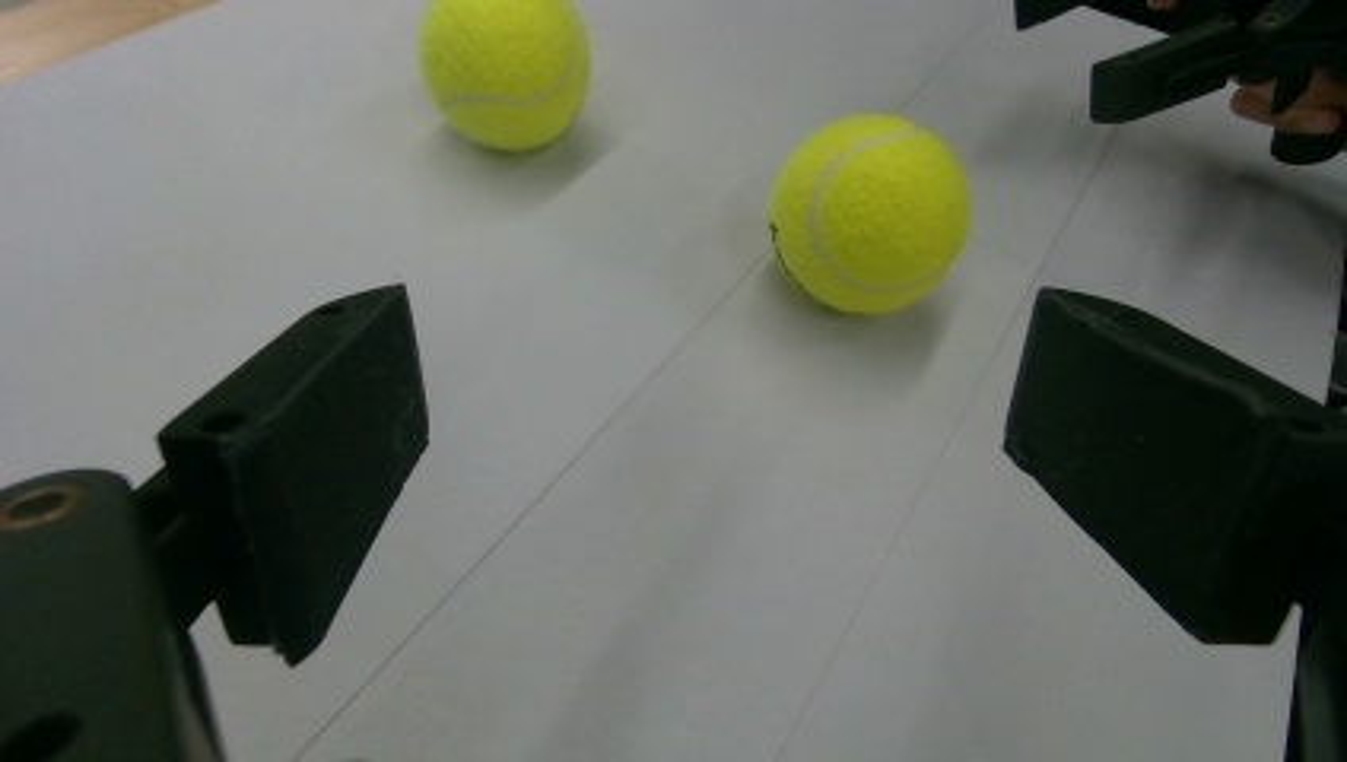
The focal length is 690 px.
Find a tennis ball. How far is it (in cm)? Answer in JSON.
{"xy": [868, 214], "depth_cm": 20.8}
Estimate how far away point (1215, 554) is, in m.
0.068
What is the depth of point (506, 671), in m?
0.173
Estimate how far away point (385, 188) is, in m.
0.269
